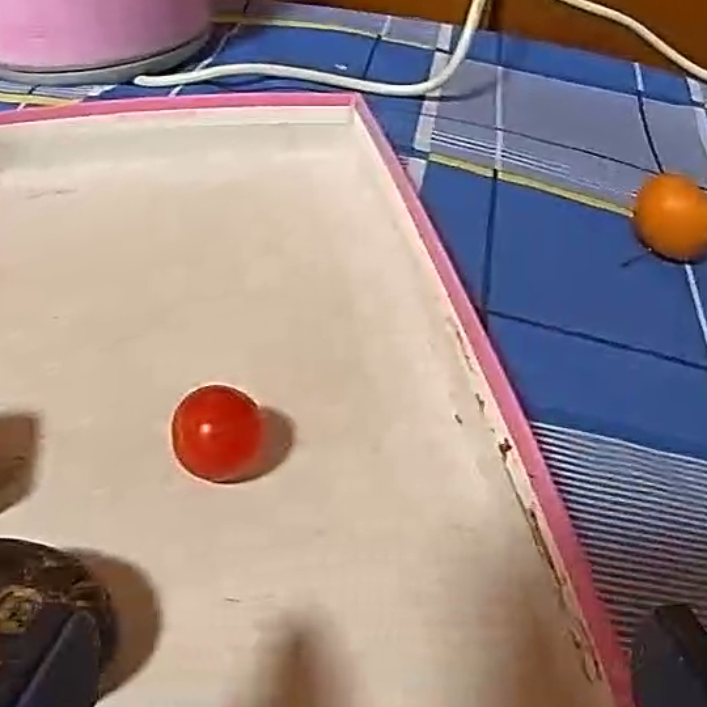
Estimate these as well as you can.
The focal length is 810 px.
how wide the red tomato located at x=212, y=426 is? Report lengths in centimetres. 2.5 cm
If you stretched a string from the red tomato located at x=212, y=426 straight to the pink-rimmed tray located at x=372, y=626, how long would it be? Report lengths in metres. 0.066 m
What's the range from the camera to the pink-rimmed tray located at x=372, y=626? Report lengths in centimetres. 19.6 cm
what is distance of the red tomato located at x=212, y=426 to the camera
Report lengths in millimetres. 209 mm
